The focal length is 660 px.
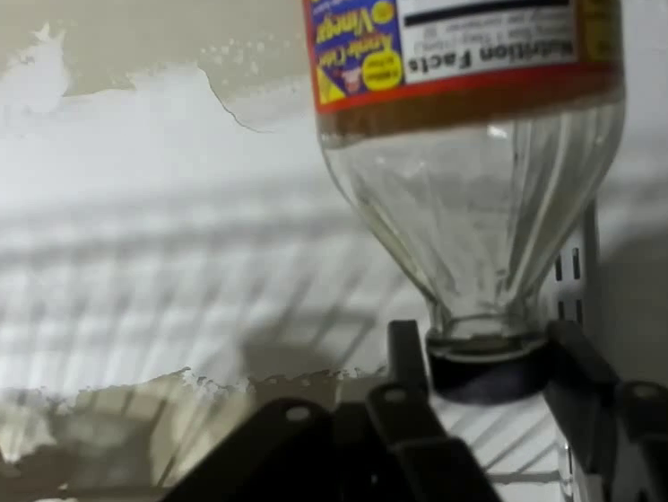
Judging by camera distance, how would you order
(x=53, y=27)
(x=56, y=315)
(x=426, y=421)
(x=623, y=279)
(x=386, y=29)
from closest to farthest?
1. (x=426, y=421)
2. (x=386, y=29)
3. (x=623, y=279)
4. (x=53, y=27)
5. (x=56, y=315)

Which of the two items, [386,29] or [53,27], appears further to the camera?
[53,27]

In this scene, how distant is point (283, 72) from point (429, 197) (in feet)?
0.932

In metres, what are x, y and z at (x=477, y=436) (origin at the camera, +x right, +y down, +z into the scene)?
(0.093, 0.121, 0.419)

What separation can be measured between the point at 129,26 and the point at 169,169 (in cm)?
8.8

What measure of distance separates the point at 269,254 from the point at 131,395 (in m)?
0.149

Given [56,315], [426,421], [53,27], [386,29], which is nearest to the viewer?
[426,421]

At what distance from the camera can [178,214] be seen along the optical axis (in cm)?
43.6

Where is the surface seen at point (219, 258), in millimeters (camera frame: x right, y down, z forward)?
(-75, 5, 438)

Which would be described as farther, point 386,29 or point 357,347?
point 357,347

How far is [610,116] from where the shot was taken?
0.454ft

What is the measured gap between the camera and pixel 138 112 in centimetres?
42.7

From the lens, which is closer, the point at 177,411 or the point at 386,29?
the point at 386,29

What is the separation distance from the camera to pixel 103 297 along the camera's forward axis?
459 millimetres

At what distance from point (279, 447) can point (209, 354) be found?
0.360m

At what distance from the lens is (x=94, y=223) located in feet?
1.470

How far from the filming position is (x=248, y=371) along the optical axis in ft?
1.483

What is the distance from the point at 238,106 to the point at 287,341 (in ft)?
0.510

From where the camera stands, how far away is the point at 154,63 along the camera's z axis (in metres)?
0.419

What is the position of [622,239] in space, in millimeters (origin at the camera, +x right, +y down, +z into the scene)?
(171, -7, 381)

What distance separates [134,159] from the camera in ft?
1.423

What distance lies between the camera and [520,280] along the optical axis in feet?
0.493
